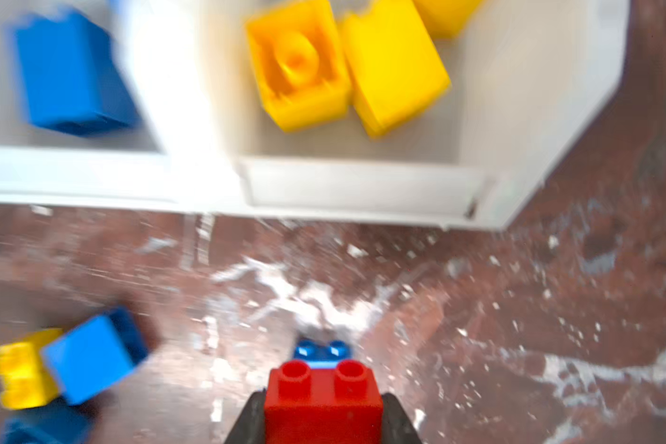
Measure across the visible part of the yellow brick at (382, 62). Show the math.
Actual size ≈ 3.3 cm
Edge pixels: (352, 78), (430, 39)
Apparent size = √((430 − 352)² + (78 − 39)²) = 87 px
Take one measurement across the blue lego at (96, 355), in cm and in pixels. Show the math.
Actual size ≈ 3.3 cm
Edge pixels: (79, 325), (113, 384)
Apparent size = √((113 − 79)² + (384 − 325)²) = 68 px
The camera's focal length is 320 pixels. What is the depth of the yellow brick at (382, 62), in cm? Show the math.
Distance from the camera = focal length × actual size ÷ apparent size = 320 × 3.3 ÷ 87 = 12.1 cm
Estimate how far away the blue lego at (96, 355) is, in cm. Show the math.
Distance from the camera = focal length × actual size ÷ apparent size = 320 × 3.3 ÷ 68 = 15.5 cm
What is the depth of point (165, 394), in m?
0.18
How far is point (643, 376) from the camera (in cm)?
16.2
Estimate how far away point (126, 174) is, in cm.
12.8
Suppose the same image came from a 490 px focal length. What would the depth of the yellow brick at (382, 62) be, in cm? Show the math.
Distance from the camera = focal length × actual size ÷ apparent size = 490 × 3.3 ÷ 87 = 18.6 cm
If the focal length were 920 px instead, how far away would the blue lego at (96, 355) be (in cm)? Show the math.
Distance from the camera = focal length × actual size ÷ apparent size = 920 × 3.3 ÷ 68 = 44.6 cm
